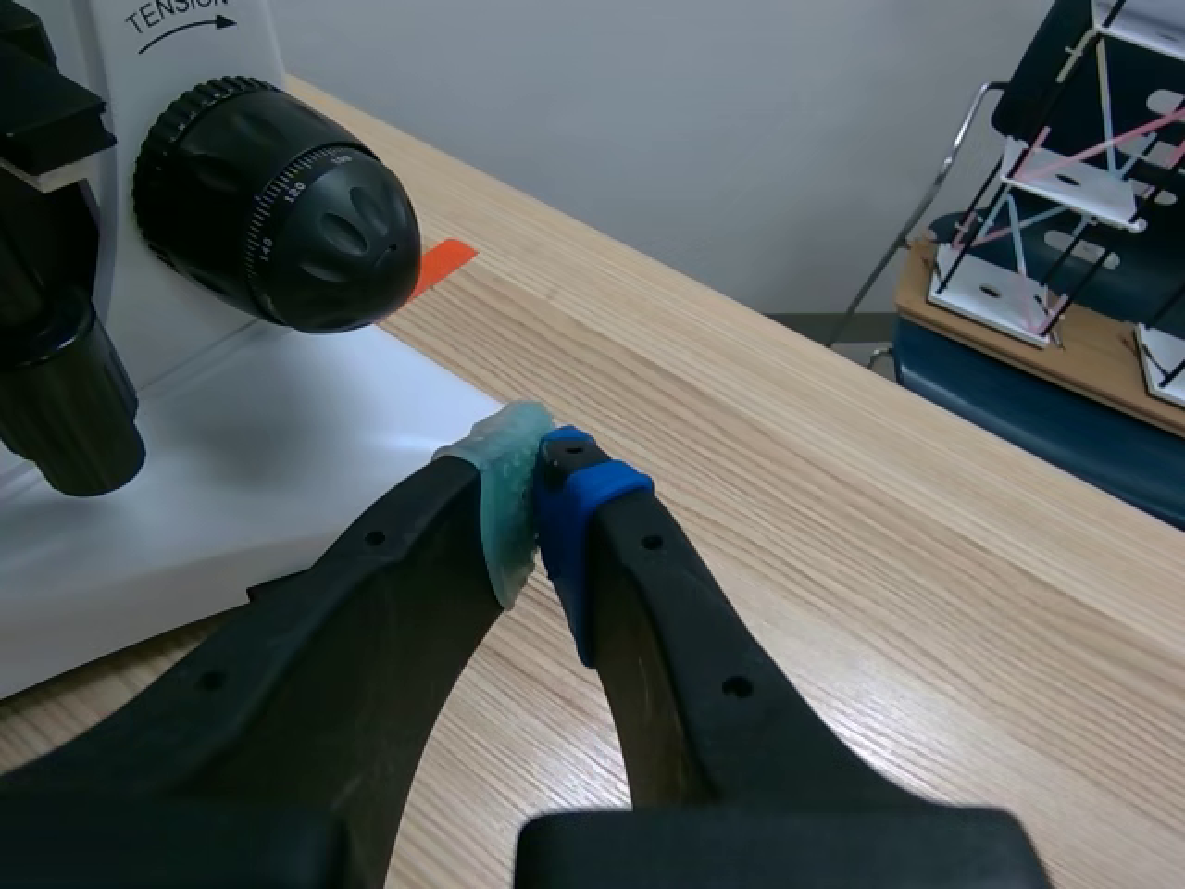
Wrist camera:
Operator: Judging by the image, how wide do you think the larger ribbed black knob is? I need it in inches.
Robot: 2.8 inches
Operator: Say the depth of the larger ribbed black knob. I need it in inches.
Robot: 6.5 inches
